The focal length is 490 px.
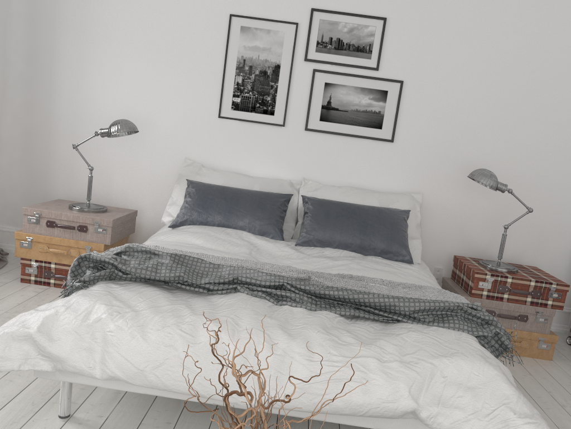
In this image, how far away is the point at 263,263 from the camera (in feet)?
8.96

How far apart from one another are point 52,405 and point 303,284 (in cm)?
123

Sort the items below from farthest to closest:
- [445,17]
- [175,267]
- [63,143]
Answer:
1. [63,143]
2. [445,17]
3. [175,267]

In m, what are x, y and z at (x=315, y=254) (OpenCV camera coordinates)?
(0.20, 0.27, 3.33)

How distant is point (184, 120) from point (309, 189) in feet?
3.84

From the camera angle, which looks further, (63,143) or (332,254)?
(63,143)

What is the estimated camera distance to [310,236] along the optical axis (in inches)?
135

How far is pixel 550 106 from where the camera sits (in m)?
3.90

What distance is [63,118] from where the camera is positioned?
4.09 m

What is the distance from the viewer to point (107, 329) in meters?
1.90

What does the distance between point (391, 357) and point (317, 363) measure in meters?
0.30

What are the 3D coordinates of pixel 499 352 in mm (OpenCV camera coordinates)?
(925, 594, 2138)

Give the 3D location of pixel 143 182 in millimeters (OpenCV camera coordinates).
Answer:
(-1192, -263, 4136)

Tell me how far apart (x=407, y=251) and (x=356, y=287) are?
1.00m

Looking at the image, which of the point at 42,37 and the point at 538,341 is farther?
the point at 42,37

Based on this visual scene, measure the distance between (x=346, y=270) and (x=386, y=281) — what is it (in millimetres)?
263

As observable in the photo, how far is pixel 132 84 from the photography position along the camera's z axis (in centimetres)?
403

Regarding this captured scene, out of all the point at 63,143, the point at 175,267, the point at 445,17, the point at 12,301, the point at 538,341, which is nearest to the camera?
the point at 175,267

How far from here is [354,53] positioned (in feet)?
12.8

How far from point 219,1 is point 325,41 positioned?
2.93 feet

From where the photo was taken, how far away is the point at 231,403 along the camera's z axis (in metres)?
1.83

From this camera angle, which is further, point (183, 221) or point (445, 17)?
point (445, 17)

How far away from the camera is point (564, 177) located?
3.97m
